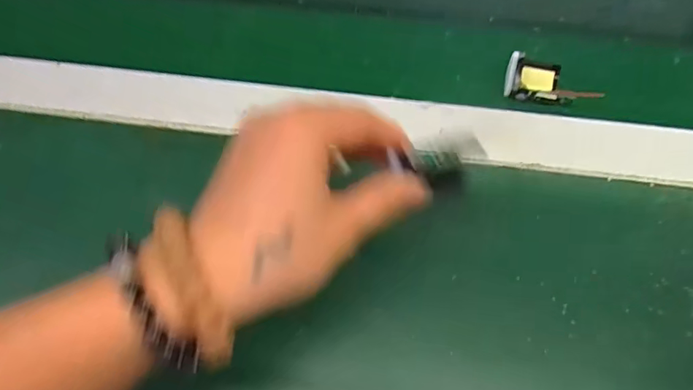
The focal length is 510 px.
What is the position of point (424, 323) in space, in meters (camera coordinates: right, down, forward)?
(0.049, 0.080, 0.317)

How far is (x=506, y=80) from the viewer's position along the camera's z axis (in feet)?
1.33

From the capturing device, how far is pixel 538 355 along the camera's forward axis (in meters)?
0.30

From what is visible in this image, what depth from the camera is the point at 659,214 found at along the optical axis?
34.8 cm

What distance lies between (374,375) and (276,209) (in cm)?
13.9

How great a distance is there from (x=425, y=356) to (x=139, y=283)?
0.18m

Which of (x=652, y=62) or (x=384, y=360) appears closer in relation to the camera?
(x=384, y=360)

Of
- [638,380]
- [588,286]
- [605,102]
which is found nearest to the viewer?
[638,380]

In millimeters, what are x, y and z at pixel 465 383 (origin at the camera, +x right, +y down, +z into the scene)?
(71, 112, 300)

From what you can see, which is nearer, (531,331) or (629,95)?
(531,331)

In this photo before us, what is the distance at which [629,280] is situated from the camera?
32.7 centimetres

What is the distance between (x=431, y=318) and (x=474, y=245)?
0.187 feet

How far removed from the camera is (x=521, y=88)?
40.0 cm

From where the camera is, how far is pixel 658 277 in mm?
326

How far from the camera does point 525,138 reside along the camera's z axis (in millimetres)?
391

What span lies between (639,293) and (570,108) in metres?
0.15

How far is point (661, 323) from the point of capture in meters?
0.31

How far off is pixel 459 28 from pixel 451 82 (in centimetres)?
6.0

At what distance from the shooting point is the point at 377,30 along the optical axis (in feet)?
1.47

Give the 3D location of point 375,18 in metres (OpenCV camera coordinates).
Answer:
(0.026, -0.155, 0.456)

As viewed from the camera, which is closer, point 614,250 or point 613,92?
point 614,250

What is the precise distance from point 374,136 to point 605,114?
238 millimetres

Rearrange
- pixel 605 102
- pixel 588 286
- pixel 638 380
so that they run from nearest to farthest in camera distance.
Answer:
pixel 638 380, pixel 588 286, pixel 605 102
